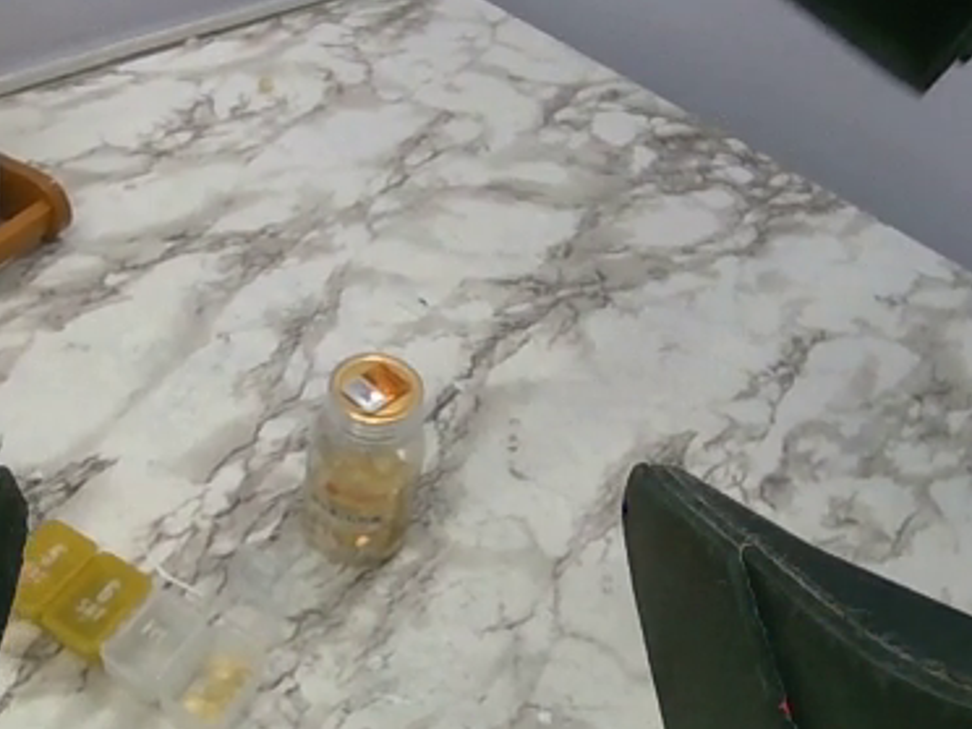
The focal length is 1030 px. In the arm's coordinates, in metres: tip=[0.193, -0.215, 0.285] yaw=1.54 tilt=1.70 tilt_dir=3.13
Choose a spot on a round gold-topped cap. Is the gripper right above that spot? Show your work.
Round gold-topped cap: at (374, 388)
Spot straight below the gripper: below the picture
Gap right in the picture ≈ 0.029 m
Gap up in the picture ≈ 0.203 m
Picture right, in the arm's axes = (cos(yaw), sin(yaw)) = (cos(1.54), sin(1.54)) = (0.031, 1.000)
Picture up, in the arm's axes = (-sin(yaw), cos(yaw)) = (-1.000, 0.031)
Move = gap right × picture right + gap up × picture up = 0.029 × (0.031, 1.000) + 0.203 × (-1.000, 0.031) = (-0.202, 0.035) m
New position = tip + move = (0.193, -0.215) + (-0.202, 0.035) = (-0.009, -0.180) m
Length of the move = √((-0.202)² + 0.035²) = 0.205 m
Lined up (within 0.02 m)? 0.205 ≥ 0.02, so no
